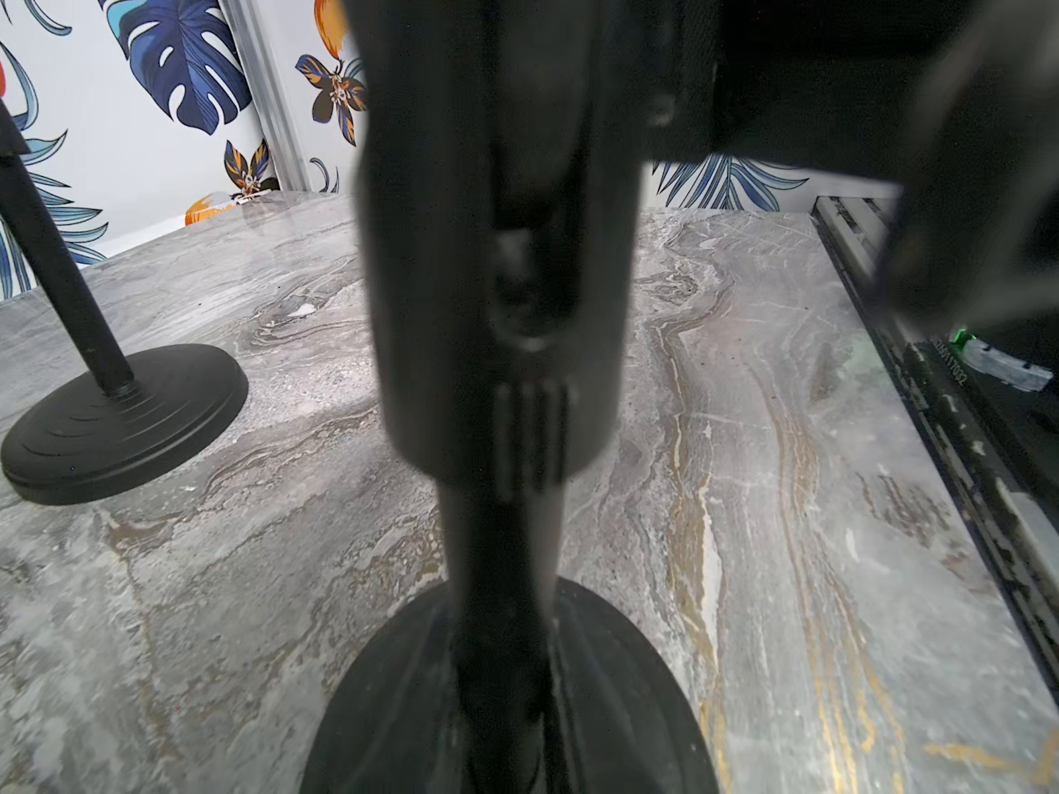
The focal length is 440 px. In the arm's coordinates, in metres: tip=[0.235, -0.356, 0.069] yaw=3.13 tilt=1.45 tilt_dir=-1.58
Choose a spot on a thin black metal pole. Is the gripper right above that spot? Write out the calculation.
Thin black metal pole: at (2, 172)
Spot straight below the gripper: (523, 747)
Gap right in the image ≈ -0.214 m
Gap up in the image ≈ 0.155 m
Image right, in the arm's axes = (cos(yaw), sin(yaw)) = (cos(3.13), sin(3.13)) = (-1.000, 0.012)
Image up, in the arm's axes = (-sin(yaw), cos(yaw)) = (-0.012, -1.000)
Move = gap right × image right + gap up × image up = -0.214 × (-1.000, 0.012) + 0.155 × (-0.012, -1.000) = (0.212, -0.158) m
New position = tip + move = (0.235, -0.356) + (0.212, -0.158) = (0.447, -0.514) m
Distance to move = √(0.212² + (-0.158)²) = 0.264 m
Lined up (within 0.02 m)? 0.264 ≥ 0.02, so no
